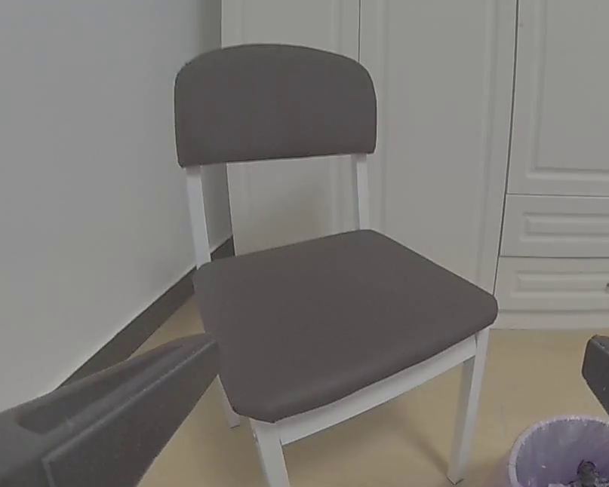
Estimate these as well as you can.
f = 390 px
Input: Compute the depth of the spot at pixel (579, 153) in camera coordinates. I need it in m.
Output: 0.822 metres from the camera.
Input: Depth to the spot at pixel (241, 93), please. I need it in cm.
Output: Roughly 63.0 centimetres.
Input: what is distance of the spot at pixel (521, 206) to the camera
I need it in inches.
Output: 36.6 inches from the camera.
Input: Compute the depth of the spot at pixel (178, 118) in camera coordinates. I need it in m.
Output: That's 0.617 metres.
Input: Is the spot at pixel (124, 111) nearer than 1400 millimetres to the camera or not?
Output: Yes.
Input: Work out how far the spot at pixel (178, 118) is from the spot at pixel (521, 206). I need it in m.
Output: About 0.844 metres.
